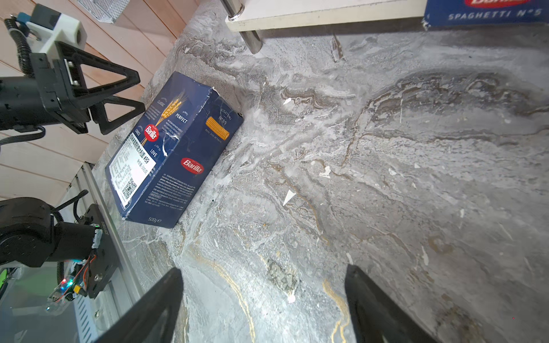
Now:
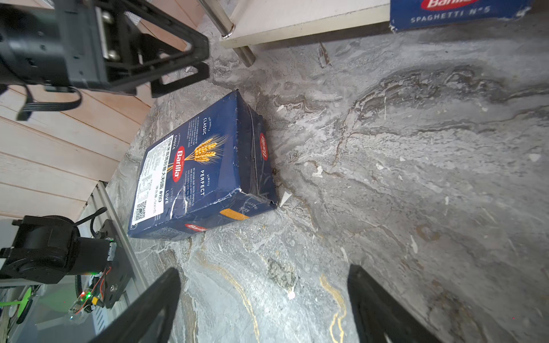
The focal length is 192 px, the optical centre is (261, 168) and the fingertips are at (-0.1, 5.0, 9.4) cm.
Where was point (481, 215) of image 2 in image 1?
[497, 231]
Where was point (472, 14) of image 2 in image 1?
[520, 15]
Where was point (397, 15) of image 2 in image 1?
[433, 10]
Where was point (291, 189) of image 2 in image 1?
[296, 187]
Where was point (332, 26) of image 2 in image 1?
[352, 17]
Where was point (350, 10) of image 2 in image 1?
[375, 1]
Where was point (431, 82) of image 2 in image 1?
[452, 87]
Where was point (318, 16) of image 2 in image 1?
[339, 4]
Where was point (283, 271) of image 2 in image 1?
[283, 273]
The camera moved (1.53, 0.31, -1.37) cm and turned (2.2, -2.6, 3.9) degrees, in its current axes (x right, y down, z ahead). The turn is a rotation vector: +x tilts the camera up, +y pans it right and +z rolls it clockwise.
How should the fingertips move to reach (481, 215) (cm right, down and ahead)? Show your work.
Match in image 1: (497, 231)
Lens distortion: small
Without the rotation = (497, 231) rotated by (-2.2, 2.6, -3.9) degrees = (528, 226)
Disparity in x = 528 − 481 = 47 px
Pixels from centre = 528 − 261 = 267 px
Depth = (focal length × move right − pixels from centre × move ahead) / disparity = (192 × 1.53 − 267 × (-1.37)) / 47 = (293.76 − (-365.79)) / 47 = 659.55 / 47 = 14.0 cm
Right of the camera ≈ 16.1 cm
Down from the camera ≈ 3.2 cm
From the fingertips = (right, down, depth) − fingertips = (16.1, 3.2, 14.0) − (-0.1, 5.0, 9.4) = (16.2, -1.8, 4.6) cm
Between the fingers? no
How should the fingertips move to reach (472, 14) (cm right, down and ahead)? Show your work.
Match in image 1: (520, 15)
Lens distortion: small
Without the rotation = (520, 15) rotated by (-2.2, 2.6, -3.9) degrees = (526, 0)
Disparity in x = 526 − 472 = 54 px
Pixels from centre = 526 − 261 = 265 px
Depth = (focal length × move right − pixels from centre × move ahead) / disparity = (192 × 1.53 − 265 × (-1.37)) / 54 = (293.76 − (-363.05)) / 54 = 656.81 / 54 = 12.2 cm
Right of the camera ≈ 13.5 cm
Down from the camera ≈ -9.1 cm
From the fingertips = (right, down, depth) − fingertips = (13.5, -9.1, 12.2) − (-0.1, 5.0, 9.4) = (13.6, -14.1, 2.8) cm
Between the fingers? no
